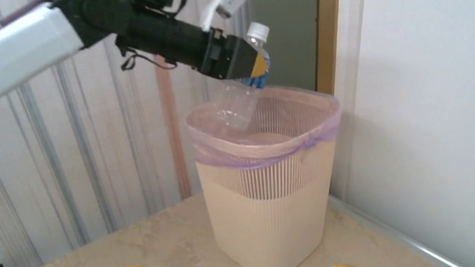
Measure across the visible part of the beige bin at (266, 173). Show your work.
Actual size ≈ 24.5 cm
Edge pixels: (206, 198), (332, 166)
Size in the image = √((332 - 206)² + (198 - 166)²) = 130 px
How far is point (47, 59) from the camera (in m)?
0.378
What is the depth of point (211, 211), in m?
0.675
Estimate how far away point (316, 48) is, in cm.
82.9
